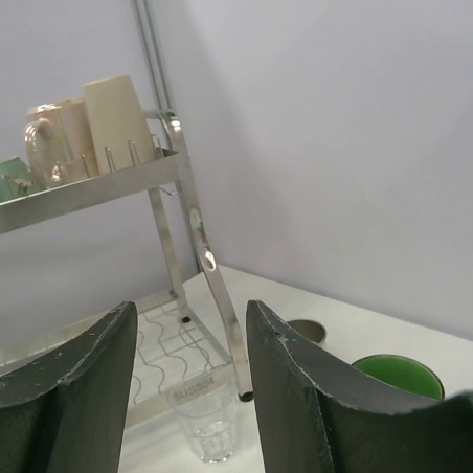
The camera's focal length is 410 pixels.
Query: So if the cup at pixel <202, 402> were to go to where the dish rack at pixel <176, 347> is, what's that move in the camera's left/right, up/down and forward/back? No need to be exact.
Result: 2 inches left, 2 inches up and 5 inches forward
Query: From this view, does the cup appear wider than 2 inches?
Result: yes
